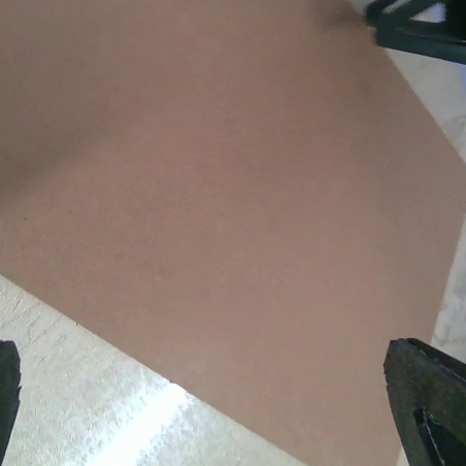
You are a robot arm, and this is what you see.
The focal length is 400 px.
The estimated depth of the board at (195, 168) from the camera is 22.6 cm.
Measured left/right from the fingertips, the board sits 0.3 cm to the left.
